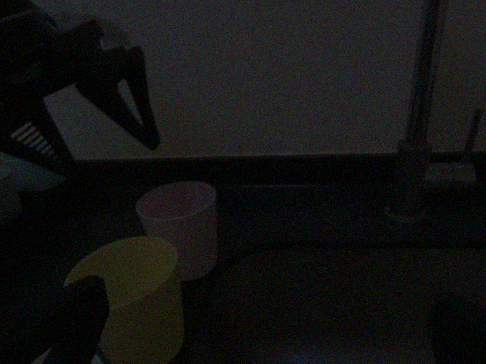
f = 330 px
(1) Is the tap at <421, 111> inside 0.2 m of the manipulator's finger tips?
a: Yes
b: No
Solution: b
